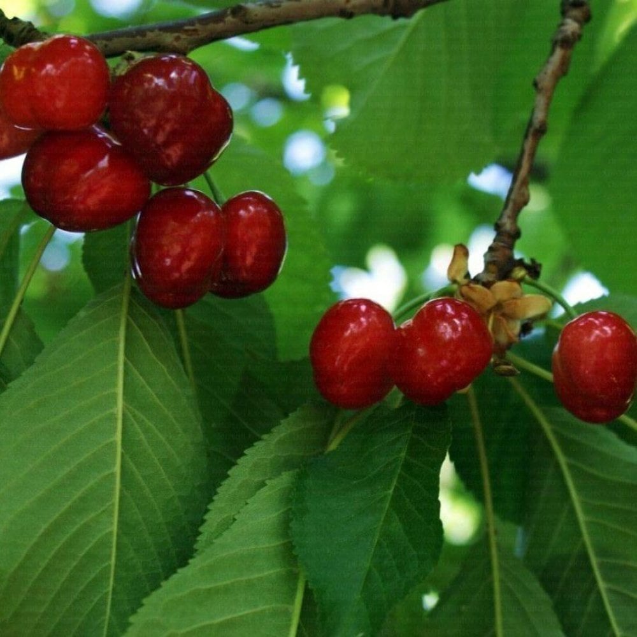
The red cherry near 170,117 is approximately 2 cm in width.
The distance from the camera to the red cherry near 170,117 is 25 cm.
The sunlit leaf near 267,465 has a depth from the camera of 27 cm.
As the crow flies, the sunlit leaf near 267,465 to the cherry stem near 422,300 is 5 cm.
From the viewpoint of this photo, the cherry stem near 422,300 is 29 cm away.
